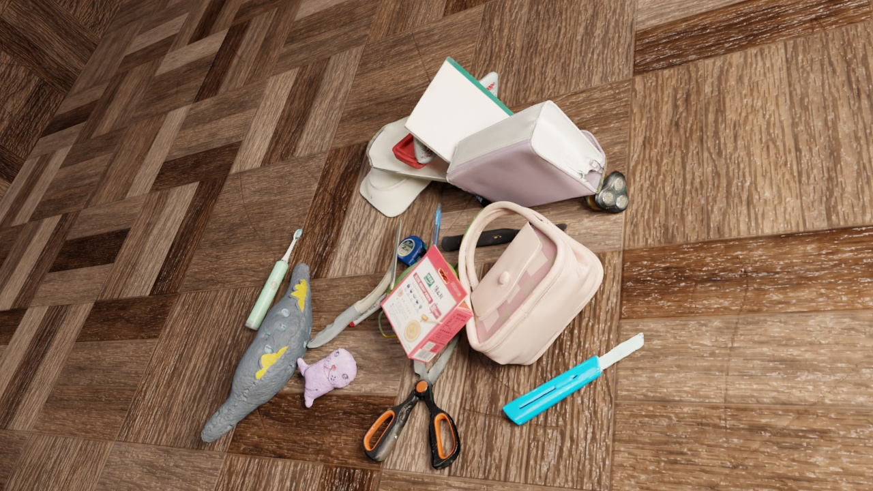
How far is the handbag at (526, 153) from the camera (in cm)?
93.4
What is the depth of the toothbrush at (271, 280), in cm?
123.9
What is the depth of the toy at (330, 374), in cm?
102.8
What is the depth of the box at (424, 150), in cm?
109.1
